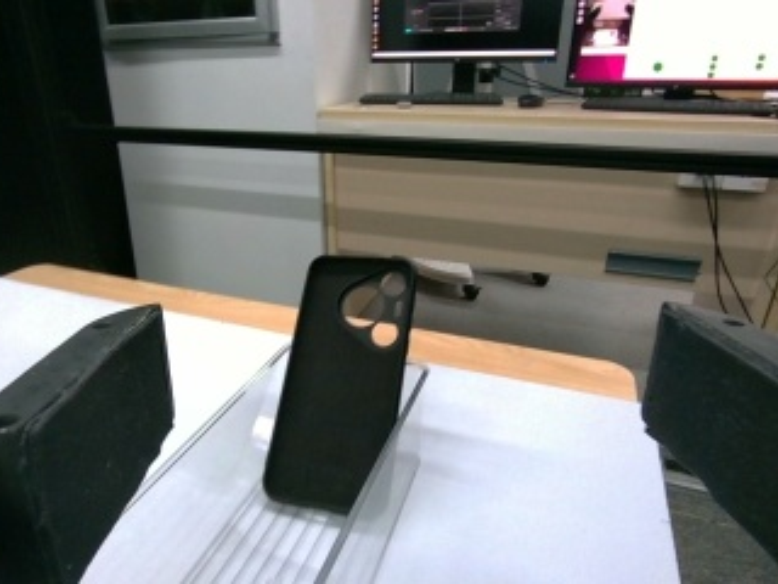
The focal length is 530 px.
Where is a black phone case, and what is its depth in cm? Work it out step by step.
Position in the image: (346, 361)
Endpoints: (316, 507), (371, 260)
Span in pixels = √((371 - 316)² + (507 - 260)²) = 253 px
True span ≈ 16.3 cm
Depth = focal length × true span / span in pixels = 530 × 16.3 / 253 = 34.1 cm
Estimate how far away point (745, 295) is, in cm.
129.1
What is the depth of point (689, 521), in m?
1.104
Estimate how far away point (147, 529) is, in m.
0.245
